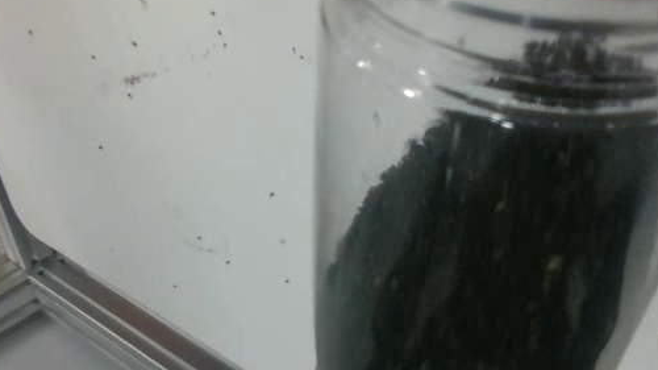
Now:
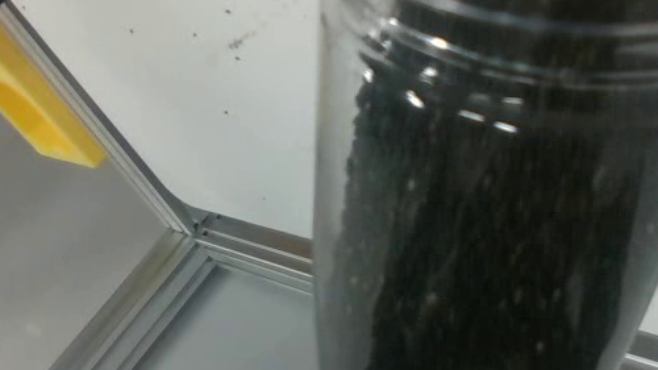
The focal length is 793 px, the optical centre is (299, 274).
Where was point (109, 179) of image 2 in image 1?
out of view
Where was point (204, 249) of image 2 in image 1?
[34, 289]
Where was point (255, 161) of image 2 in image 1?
[115, 208]
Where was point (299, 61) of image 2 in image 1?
[190, 117]
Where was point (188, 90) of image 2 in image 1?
[70, 112]
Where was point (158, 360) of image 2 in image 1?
out of view
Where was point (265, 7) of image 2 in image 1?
[173, 51]
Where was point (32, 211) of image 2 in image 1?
out of view
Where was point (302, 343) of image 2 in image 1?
out of view
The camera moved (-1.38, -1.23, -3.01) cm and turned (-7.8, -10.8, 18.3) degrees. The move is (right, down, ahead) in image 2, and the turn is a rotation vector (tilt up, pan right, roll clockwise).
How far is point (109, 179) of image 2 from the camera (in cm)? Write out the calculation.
Same point in image 1: out of view, so can't triangulate
Depth ≈ 138.2 cm
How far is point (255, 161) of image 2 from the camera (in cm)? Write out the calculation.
Same point in image 1: (115, 208)
Lens distortion: small
Corrected for the turn = (115, 208) rotated by (7.8, 10.8, -18.3) degrees = (236, 140)
Shift in y = 140 - 161 = -21 px
Pixels from centre = 140 - 274 = -134 px
Depth = (focal length * move down - pixels from centre * move ahead) / shift = (793 * (-1.23) - (-134) * (-3.01)) / (-21) = (-975.39 - 403.34) / (-21) = -1378.73 / (-21) = 65.7 cm
